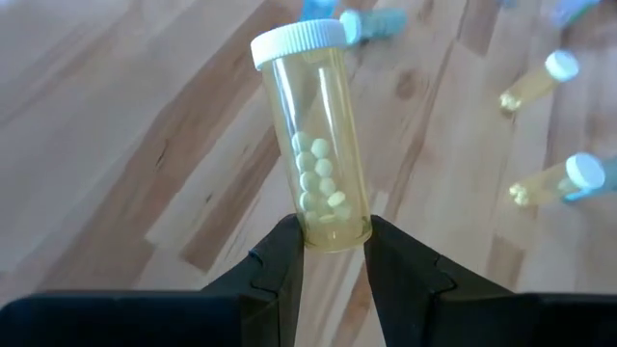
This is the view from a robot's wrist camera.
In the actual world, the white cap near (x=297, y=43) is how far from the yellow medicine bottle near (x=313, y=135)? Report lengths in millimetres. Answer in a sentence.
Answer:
distance from the white cap near (x=297, y=43) to the yellow medicine bottle near (x=313, y=135) is roughly 25 millimetres
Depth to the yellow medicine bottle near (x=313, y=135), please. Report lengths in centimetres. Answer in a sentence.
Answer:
Seen from the camera, the yellow medicine bottle near (x=313, y=135) lies at a depth of 9 centimetres.
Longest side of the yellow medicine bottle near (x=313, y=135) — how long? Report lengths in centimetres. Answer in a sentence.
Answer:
Measured along its longest side, the yellow medicine bottle near (x=313, y=135) is about 6 centimetres.
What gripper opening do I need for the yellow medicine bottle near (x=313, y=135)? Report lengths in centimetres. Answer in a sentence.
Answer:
The span of the yellow medicine bottle near (x=313, y=135) from edge to edge is 2 centimetres.
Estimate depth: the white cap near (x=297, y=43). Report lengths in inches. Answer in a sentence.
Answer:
The white cap near (x=297, y=43) appears at a camera distance of 3 inches.
